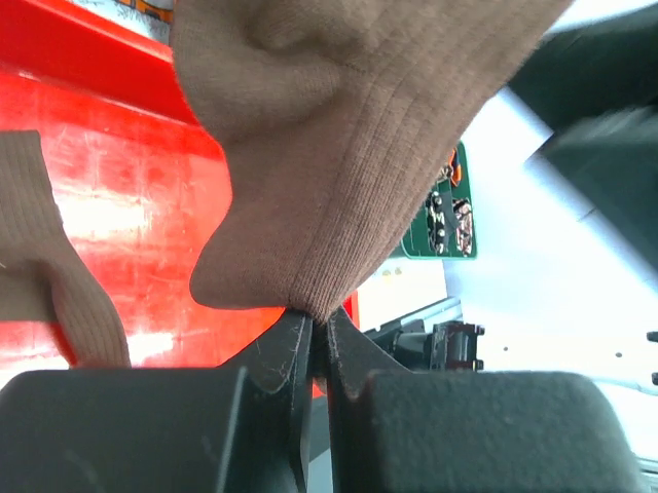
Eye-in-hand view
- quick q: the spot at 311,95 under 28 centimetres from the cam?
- Yes.
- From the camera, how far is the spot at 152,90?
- ~33.6 centimetres.
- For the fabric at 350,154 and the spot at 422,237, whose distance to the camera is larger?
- The spot at 422,237.
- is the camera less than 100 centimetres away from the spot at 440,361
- Yes.
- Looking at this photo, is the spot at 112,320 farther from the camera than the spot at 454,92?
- Yes.
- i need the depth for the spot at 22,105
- ~29.0 centimetres.
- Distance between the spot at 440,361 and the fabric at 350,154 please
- ~51.7 centimetres.
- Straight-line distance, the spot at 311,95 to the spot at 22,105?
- ~28.2 centimetres.
